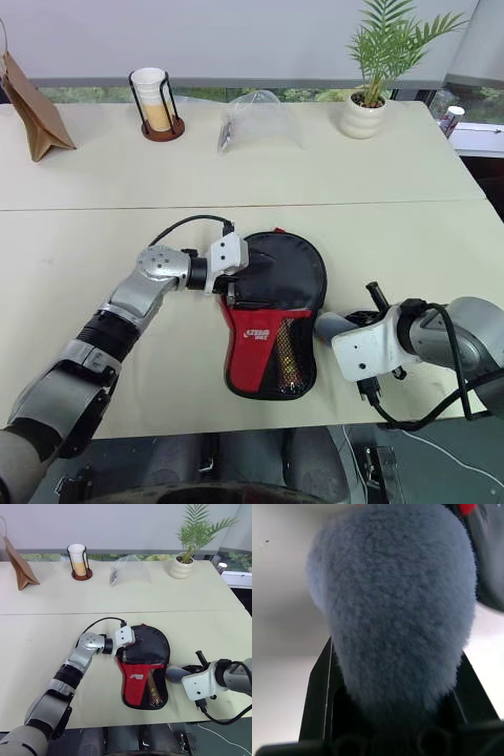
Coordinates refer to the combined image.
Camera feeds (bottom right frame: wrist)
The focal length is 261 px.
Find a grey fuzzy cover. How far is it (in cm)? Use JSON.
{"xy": [396, 597], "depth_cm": 5.4}
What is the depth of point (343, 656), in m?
0.059
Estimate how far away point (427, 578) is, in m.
0.055
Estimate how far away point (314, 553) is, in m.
0.071
